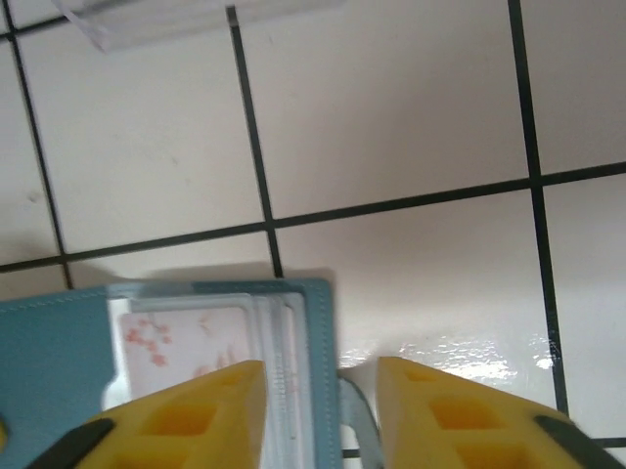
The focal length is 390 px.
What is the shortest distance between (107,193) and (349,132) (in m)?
0.11

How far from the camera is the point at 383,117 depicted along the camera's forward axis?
143mm

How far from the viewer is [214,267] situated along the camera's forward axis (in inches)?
6.38

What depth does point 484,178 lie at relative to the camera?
13.9 cm

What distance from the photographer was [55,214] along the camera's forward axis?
173mm

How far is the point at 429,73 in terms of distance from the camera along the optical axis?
13.9 centimetres

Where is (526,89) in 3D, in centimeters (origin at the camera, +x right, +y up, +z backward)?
(7.5, 5.2, -13.4)

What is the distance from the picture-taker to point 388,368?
0.271 ft

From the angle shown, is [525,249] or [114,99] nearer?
[525,249]

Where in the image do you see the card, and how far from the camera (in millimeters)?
(182,341), 167 millimeters

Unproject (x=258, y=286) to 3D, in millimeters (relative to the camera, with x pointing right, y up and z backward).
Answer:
(-22, -20, -159)

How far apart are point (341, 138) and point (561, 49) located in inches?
3.15

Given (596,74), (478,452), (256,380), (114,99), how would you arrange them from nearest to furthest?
(478,452)
(256,380)
(596,74)
(114,99)

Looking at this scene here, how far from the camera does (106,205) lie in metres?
0.17

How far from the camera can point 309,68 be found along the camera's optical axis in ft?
0.48

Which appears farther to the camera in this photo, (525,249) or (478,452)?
(525,249)

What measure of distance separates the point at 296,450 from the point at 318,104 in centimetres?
14.0

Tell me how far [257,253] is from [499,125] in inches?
4.04
